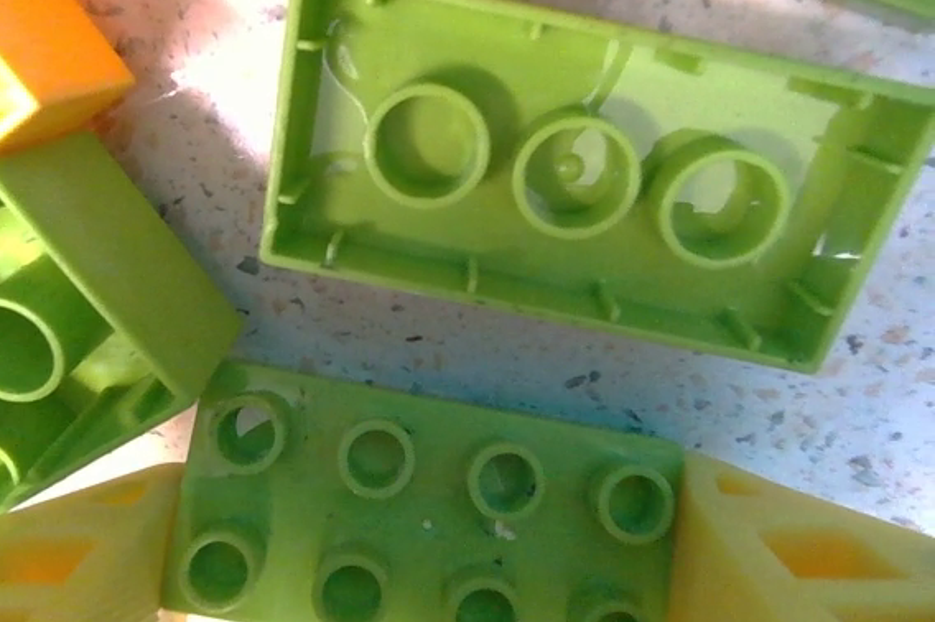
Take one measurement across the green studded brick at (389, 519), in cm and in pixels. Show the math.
True span ≈ 6.6 cm
Edges: (181, 481), (672, 571)
Apparent span = √((672 - 181)² + (571 - 481)²) = 499 px
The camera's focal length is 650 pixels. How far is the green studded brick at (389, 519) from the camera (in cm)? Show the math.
Depth = focal length × true span / apparent span = 650 × 6.6 / 499 = 8.6 cm
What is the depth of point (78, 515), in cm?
7.3
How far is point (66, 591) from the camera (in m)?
0.06
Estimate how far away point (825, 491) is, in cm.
9.4
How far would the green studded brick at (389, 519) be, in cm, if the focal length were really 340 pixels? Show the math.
Depth = focal length × true span / apparent span = 340 × 6.6 / 499 = 4.5 cm
